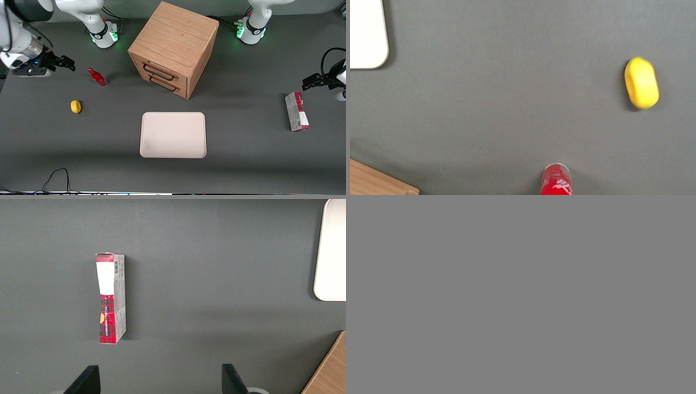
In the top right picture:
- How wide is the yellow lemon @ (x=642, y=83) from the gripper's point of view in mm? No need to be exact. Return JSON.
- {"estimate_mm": 54}
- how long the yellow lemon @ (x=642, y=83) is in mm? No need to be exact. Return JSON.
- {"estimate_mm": 85}
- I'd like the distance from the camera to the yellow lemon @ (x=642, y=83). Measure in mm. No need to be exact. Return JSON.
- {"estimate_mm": 447}
